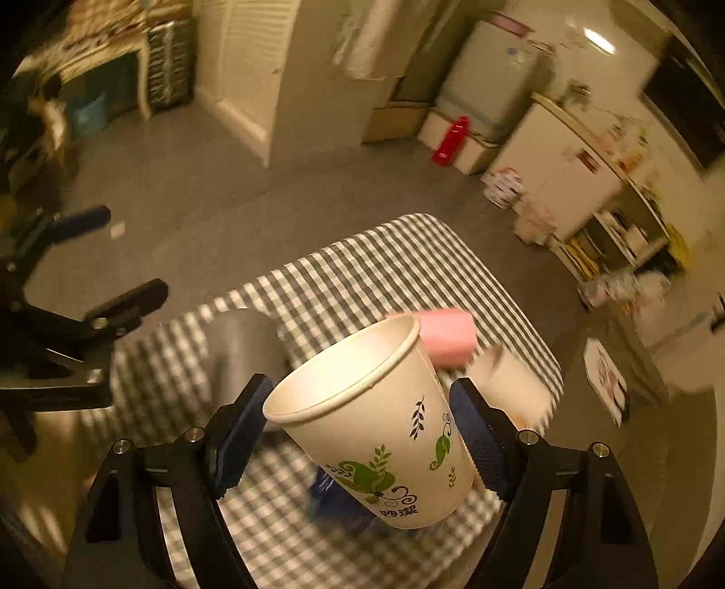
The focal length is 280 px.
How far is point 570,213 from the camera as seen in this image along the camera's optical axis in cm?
134.6

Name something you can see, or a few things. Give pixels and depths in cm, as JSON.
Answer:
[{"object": "checked table", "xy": [353, 280], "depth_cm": 32.9}, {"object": "white paper cup", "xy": [376, 421], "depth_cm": 8.5}]

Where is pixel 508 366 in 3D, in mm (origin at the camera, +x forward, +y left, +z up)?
(255, -149, -64)

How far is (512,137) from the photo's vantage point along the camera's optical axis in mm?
1370

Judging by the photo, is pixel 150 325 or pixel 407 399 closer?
pixel 407 399

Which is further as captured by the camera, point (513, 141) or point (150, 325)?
point (513, 141)

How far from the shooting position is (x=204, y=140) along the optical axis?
112.0cm

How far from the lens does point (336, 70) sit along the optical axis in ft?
2.873

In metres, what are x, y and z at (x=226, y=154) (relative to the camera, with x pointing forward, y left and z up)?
(1.106, 0.663, 0.732)

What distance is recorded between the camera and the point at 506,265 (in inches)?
51.85

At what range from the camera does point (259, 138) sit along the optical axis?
1.072 metres

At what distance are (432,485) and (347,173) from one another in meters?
1.380

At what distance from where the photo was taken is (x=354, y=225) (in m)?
1.099

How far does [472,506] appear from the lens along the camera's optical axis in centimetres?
23.1

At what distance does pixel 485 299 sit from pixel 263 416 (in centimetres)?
36.9

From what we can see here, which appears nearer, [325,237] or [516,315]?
[516,315]

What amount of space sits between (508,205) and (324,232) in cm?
129.8

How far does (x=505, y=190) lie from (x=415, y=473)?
6.060ft
